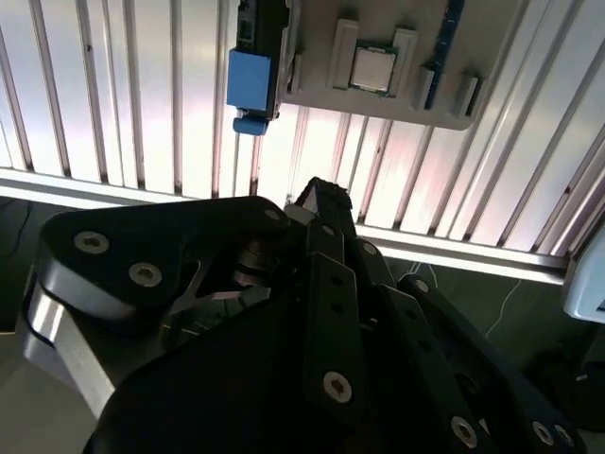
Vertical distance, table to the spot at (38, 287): 30 cm
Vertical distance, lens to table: 36 cm
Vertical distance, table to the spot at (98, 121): 0 cm
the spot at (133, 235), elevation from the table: 29 cm
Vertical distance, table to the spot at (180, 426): 33 cm
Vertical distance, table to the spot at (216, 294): 28 cm
